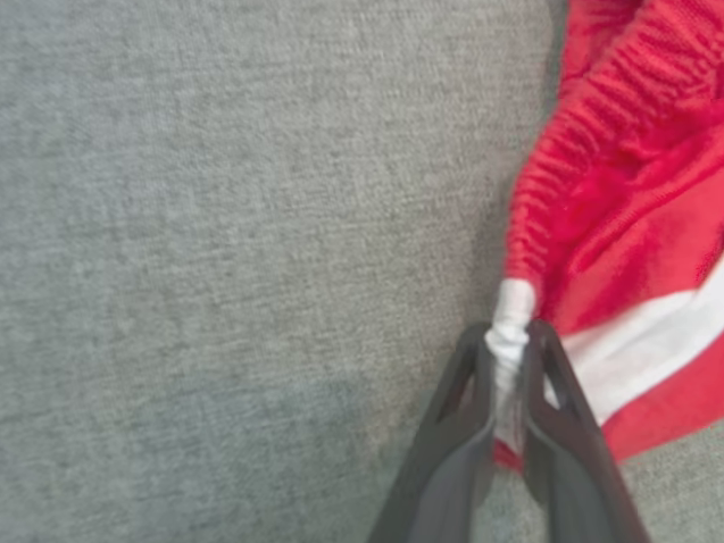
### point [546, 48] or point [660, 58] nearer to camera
point [660, 58]

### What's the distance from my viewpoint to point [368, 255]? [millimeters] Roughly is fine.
roughly 110 millimetres

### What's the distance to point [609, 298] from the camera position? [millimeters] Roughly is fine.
roughly 97 millimetres

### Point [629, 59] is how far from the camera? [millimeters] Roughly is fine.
roughly 99 millimetres

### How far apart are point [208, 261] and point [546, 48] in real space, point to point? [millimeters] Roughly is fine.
roughly 84 millimetres

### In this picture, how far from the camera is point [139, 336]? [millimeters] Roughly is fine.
roughly 106 millimetres

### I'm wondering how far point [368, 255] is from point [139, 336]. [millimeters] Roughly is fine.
roughly 42 millimetres

